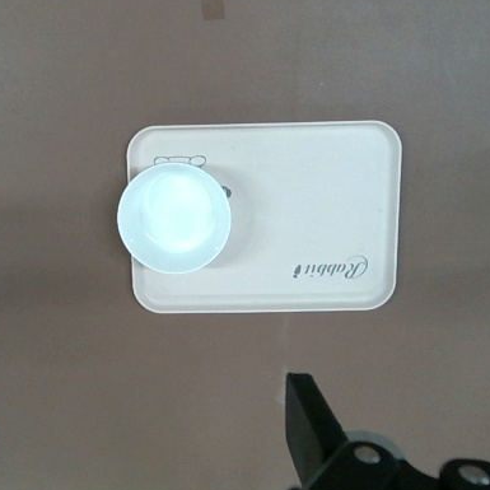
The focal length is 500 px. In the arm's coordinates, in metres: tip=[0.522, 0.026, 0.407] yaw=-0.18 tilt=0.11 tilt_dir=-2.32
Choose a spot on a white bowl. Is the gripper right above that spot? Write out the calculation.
White bowl: at (173, 208)
Going straight down, the gripper lands at: (183, 191)
Gap right in the image ≈ -0.012 m
Gap up in the image ≈ -0.018 m
Image right, in the arm's axes = (cos(yaw), sin(yaw)) = (cos(-0.18), sin(-0.18)) = (0.984, -0.179)
Image up, in the arm's axes = (-sin(yaw), cos(yaw)) = (0.179, 0.984)
Move = gap right × image right + gap up × image up = -0.012 × (0.984, -0.179) + (-0.018) × (0.179, 0.984) = (-0.015, -0.016) m
New position = tip + move = (0.522, 0.026) + (-0.015, -0.016) = (0.507, 0.010) m
Length of the move = √((-0.015)² + (-0.016)²) = 0.022 m
Lined up (within 0.02 m)? 0.022 ≥ 0.02, so no
